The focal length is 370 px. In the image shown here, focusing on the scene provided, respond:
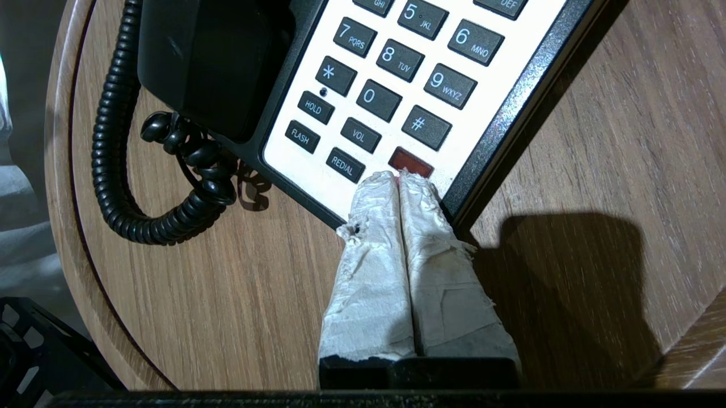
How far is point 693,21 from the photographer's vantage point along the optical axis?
0.129 metres

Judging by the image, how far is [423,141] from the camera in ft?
0.403

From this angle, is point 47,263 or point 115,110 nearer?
point 115,110

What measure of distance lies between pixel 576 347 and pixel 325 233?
4.46 inches

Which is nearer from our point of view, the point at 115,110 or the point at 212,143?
the point at 212,143

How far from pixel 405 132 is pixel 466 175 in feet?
0.083

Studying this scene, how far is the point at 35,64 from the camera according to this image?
395 millimetres

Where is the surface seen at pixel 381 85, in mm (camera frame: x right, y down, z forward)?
(5, -42, 127)

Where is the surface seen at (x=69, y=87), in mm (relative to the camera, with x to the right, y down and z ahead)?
(-202, -81, 246)

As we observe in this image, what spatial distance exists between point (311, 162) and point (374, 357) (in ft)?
0.292

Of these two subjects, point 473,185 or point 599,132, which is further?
point 599,132

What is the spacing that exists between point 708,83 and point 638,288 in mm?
76

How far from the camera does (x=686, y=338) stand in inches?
4.76

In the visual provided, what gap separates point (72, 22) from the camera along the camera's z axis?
0.800 ft

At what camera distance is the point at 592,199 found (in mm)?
138

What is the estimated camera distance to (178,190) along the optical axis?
210mm

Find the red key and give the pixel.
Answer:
(411, 161)

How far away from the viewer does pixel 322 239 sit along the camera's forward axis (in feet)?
0.577
